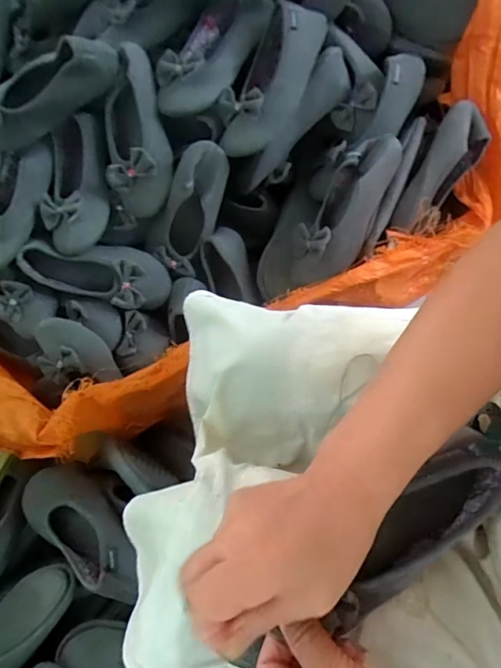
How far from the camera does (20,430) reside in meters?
0.656

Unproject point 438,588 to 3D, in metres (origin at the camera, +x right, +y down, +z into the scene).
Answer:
(0.138, 0.186, 0.344)

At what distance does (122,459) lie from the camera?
636 millimetres

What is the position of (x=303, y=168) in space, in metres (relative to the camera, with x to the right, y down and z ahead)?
(0.094, -0.294, 0.834)

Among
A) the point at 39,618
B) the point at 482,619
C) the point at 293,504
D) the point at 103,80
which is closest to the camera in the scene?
the point at 293,504

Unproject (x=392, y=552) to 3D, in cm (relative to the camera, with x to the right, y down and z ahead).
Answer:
(10.7, 16.4, 35.3)

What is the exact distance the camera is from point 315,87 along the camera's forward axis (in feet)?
2.380

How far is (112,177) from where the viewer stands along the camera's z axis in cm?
70.6

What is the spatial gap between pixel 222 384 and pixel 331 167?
45.7 cm

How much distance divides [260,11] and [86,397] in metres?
0.639

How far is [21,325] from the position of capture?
75.6 centimetres

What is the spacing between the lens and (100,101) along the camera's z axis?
0.733 m

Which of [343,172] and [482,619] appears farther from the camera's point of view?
[343,172]

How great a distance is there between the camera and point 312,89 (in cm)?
72.7

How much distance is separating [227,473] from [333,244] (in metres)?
0.379

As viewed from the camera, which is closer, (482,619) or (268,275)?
(482,619)

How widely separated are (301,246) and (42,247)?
395 mm

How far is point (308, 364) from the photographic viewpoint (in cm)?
42.6

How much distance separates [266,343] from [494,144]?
523 mm

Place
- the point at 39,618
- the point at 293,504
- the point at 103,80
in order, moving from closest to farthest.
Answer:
the point at 293,504
the point at 39,618
the point at 103,80

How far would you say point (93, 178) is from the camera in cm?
71.8

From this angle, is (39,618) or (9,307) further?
(9,307)

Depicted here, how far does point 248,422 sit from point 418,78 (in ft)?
1.920
